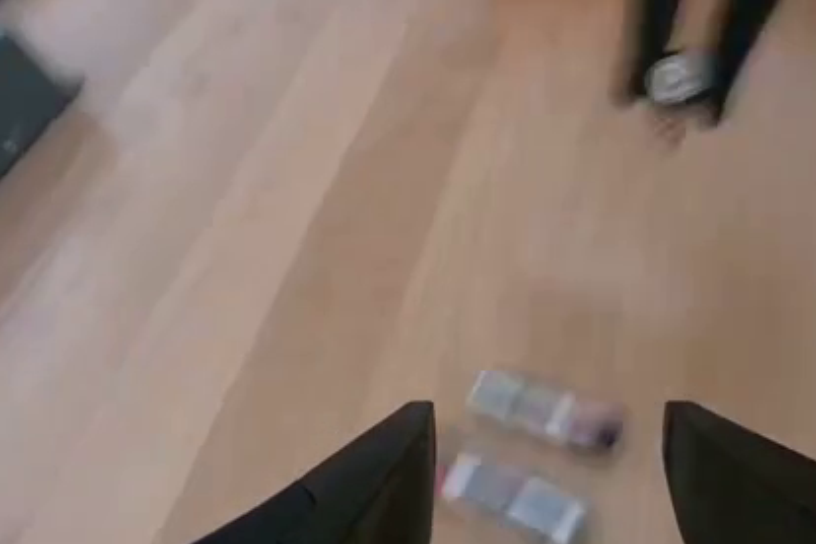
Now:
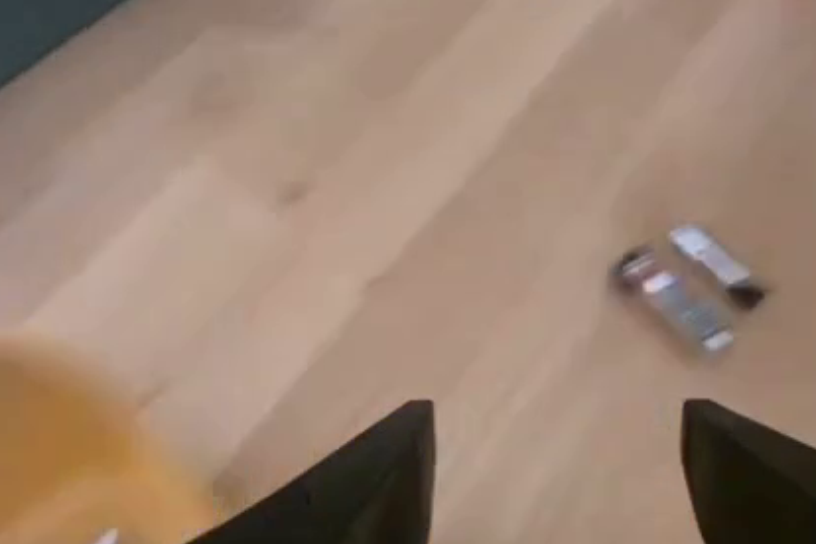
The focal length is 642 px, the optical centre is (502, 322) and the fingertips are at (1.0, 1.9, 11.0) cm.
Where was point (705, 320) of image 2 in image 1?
[542, 505]
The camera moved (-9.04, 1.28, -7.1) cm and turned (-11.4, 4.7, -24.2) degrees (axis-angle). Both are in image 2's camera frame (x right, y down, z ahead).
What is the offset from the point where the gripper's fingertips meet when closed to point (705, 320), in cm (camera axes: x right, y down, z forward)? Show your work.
In image 1: (542, 505)
Lens distortion: small
Corrected for the turn = (542, 505) rotated by (11.4, -4.7, 24.2) degrees = (440, 366)
Shift in x = 440 - 705 = -265 px
Pixels from centre = 440 - 502 = -62 px
Depth = (focal length * move right - pixels from centre * move ahead) / shift = (642 * (-9.04) - (-62) * (-7.1)) / (-265) = (-5803.68 - 440.2) / (-265) = -6243.88 / (-265) = 23.6 cm
Right of the camera = (x - centre x) * depth / focal length = (705 - 502) * 23.6 / 642 = 7.5 cm
Down from the camera = (y - centre y) * depth / focal length = (320 - 322) * 23.6 / 642 = -0.1 cm
From the fingertips = (right, down, depth) - fingertips = (7.5, -0.1, 23.6) - (1.0, 1.9, 11.0) = (6.5, -2.0, 12.6) cm
If I closed now, would that point be between the fingertips? no
